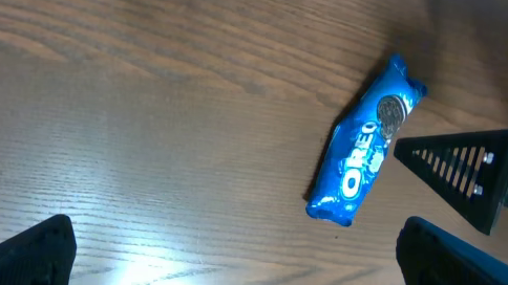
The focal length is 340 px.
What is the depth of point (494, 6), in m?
0.42
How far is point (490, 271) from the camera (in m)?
0.06
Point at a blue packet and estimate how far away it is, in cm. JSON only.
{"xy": [365, 130], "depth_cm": 34.5}
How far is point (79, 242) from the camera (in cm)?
30.7
